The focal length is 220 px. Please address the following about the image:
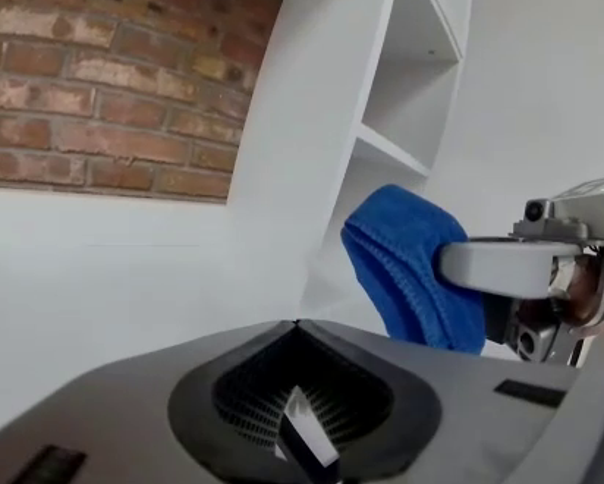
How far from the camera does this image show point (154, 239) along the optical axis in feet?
1.09

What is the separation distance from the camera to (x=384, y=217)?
136 millimetres

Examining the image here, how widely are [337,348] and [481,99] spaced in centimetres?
77.9

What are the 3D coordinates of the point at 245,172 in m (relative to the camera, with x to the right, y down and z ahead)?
(-0.090, -0.110, 0.333)

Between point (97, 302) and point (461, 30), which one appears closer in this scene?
point (97, 302)

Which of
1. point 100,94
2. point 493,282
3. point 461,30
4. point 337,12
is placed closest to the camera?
point 493,282

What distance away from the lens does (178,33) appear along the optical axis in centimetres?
24.8

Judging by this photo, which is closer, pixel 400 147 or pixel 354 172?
pixel 400 147

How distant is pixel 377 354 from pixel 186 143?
0.44m

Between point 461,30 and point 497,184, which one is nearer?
point 461,30

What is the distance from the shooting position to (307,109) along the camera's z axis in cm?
23.1

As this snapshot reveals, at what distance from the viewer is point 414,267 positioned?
4.77 inches

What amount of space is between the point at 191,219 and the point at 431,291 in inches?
14.39

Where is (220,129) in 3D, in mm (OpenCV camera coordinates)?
(-166, -224, 392)

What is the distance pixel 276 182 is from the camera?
276mm

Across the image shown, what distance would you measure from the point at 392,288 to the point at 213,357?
100 millimetres

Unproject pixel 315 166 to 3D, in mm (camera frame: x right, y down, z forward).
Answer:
(15, -81, 228)

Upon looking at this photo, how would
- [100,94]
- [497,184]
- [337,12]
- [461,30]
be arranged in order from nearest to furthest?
[337,12], [100,94], [461,30], [497,184]

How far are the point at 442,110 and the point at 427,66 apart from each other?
0.11 m

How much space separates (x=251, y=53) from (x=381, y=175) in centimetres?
37.1

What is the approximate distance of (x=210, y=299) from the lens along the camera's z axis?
0.909 feet

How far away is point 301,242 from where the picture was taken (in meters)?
0.25

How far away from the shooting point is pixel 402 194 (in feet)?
0.47
